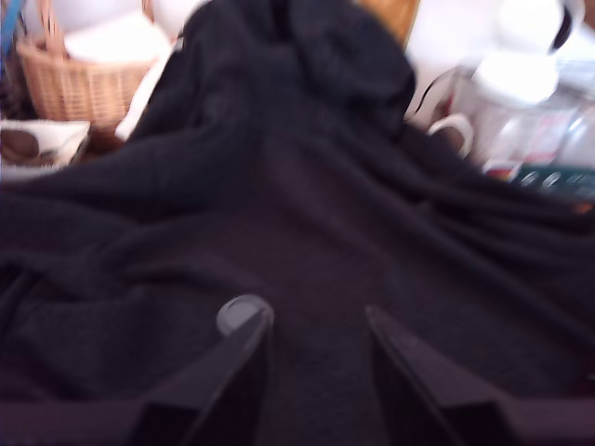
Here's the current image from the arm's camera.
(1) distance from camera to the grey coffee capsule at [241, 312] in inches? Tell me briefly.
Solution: 10.8 in, roughly.
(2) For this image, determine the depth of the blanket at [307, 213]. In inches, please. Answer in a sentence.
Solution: It's roughly 16.5 in from the lens.
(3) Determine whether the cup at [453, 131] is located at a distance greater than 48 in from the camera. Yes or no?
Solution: no
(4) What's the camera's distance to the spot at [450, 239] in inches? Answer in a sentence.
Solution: I'd estimate 15.9 in.
